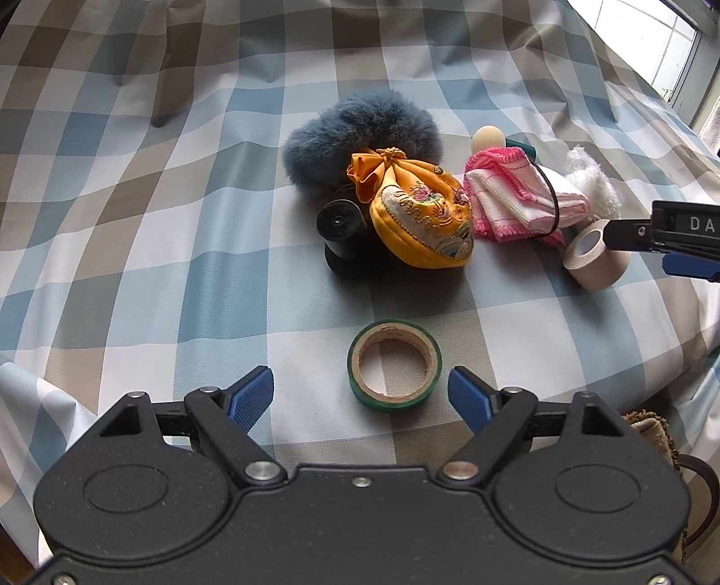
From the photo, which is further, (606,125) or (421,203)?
(606,125)

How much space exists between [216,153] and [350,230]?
0.661ft

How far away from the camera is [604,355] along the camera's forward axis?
0.589 feet

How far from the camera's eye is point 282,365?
7.06 inches

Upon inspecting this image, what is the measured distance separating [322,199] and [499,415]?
0.669 feet

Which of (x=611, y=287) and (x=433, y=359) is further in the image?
(x=611, y=287)

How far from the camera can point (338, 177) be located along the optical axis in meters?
0.198

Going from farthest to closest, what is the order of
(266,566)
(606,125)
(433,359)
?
(606,125) → (433,359) → (266,566)

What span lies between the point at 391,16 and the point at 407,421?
1.524ft

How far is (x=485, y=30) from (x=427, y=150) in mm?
332

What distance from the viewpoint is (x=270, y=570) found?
3.5 cm

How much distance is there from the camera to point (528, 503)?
45 mm

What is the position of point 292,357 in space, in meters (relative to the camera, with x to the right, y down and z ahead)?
(-0.039, 0.035, 0.182)

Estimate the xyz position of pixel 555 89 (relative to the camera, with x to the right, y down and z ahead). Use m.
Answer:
(0.263, -0.277, 0.338)

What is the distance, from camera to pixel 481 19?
1.094 ft

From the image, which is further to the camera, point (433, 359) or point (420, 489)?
point (433, 359)

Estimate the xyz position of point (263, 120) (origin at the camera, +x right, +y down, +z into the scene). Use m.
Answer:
(-0.102, -0.177, 0.303)

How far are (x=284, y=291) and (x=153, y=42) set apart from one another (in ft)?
1.331

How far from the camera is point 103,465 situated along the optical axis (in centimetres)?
4.8

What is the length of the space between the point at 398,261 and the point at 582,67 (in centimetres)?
48.8

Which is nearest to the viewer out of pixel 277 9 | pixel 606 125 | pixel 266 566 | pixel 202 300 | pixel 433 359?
pixel 266 566

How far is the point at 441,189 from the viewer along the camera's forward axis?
0.589 ft

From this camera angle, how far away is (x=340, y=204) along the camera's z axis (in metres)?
0.165
